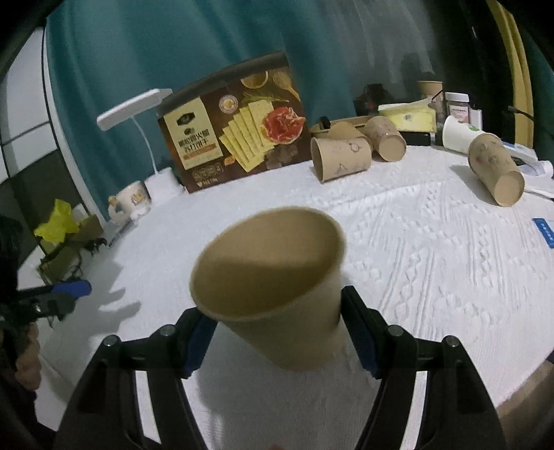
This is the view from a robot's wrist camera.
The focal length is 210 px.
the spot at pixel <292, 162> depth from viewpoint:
459mm
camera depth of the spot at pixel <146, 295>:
229mm
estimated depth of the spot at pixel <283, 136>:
425mm
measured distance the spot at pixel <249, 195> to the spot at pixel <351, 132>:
230mm
